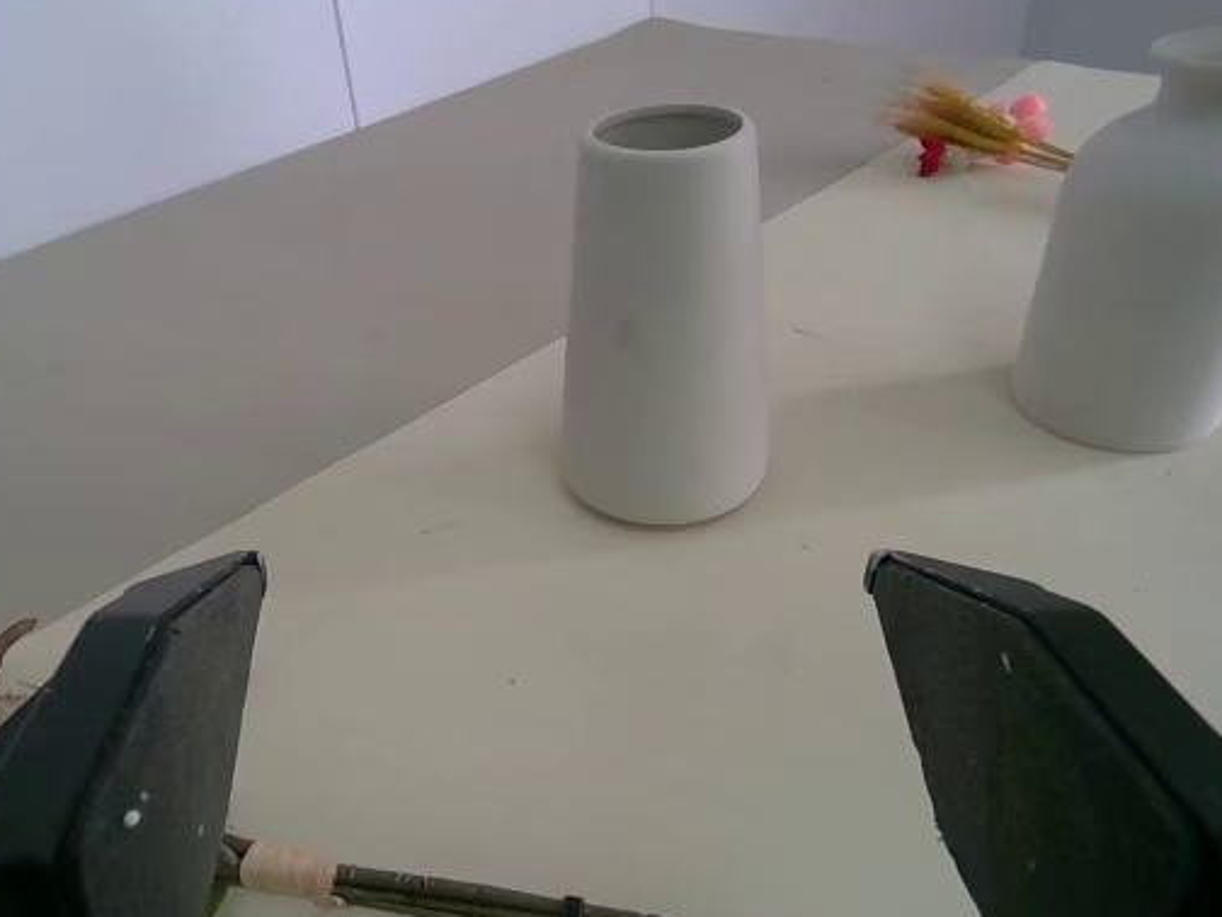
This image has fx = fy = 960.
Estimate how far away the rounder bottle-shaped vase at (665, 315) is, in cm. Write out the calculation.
True span ≈ 14.3 cm
Endpoints: (665, 107), (665, 522)
Span in pixels = 522 - 107 = 415 px
Depth = focal length × true span / span in pixels = 960 × 14.3 / 415 = 33.1 cm
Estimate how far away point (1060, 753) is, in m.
0.07
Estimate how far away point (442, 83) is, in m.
0.85
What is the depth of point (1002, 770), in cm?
7.9
